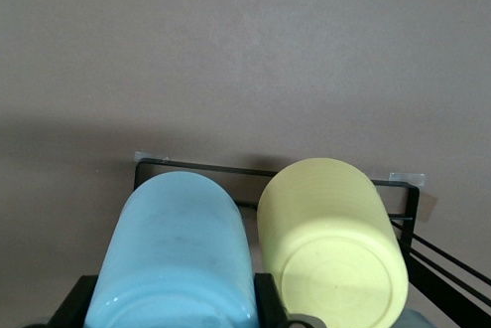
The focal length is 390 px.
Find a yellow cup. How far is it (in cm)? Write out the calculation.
Pixel: (333, 246)
Opposite edges: (266, 271), (392, 229)
Apparent size = sqrt((392 - 266)^2 + (271 - 229)^2) = 133 px
Physical size ≈ 5.6 cm
Depth = focal length * physical size / apparent size = 390 * 5.6 / 133 = 16.4 cm
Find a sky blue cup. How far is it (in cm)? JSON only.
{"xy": [174, 274], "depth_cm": 11.5}
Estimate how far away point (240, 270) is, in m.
0.131
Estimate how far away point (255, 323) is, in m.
0.118
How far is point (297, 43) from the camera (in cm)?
30.0
